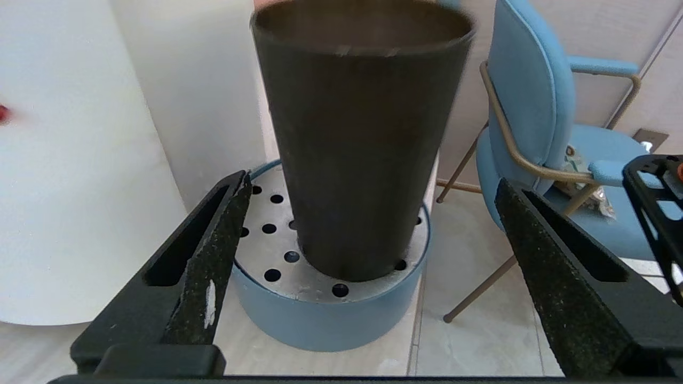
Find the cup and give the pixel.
(357,149)
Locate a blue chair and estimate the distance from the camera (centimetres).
(533,107), 64.1cm
